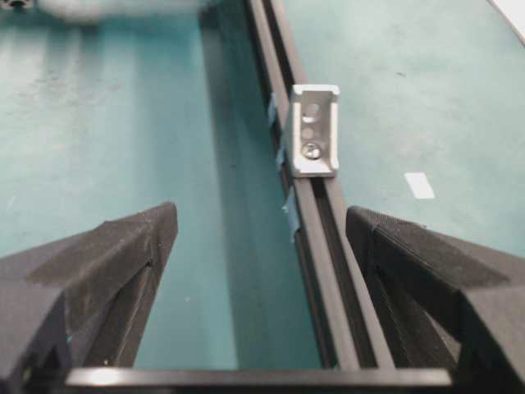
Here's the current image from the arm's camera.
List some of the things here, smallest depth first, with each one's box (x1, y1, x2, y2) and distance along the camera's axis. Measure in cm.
blue tape piece: [283, 186, 300, 244], 22.1 cm
silver metal bracket: [285, 85, 340, 177], 22.7 cm
blue tape piece: [276, 135, 285, 172], 23.8 cm
blue tape piece: [267, 93, 276, 127], 25.6 cm
white paper piece: [404, 172, 436, 199], 27.0 cm

